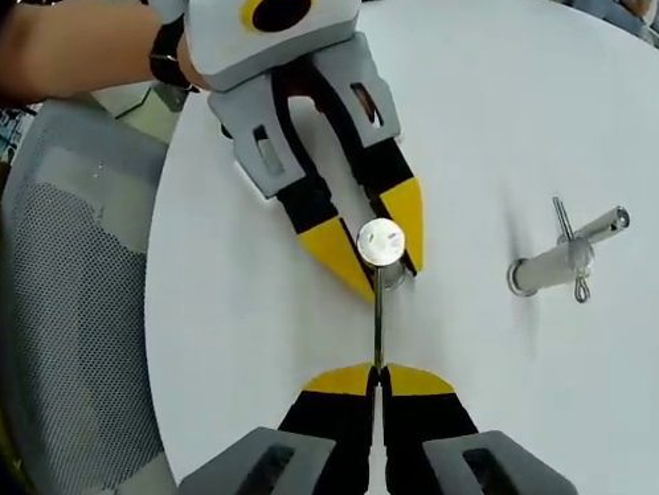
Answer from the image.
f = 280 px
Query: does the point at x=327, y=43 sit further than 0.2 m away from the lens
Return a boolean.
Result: false
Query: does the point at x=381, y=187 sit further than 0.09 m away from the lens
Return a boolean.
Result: true
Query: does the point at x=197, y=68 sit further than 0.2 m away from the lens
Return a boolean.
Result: false
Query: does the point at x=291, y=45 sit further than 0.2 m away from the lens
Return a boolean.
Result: false
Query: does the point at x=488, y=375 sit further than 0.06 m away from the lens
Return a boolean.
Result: true
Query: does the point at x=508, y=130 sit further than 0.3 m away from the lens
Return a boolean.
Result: false
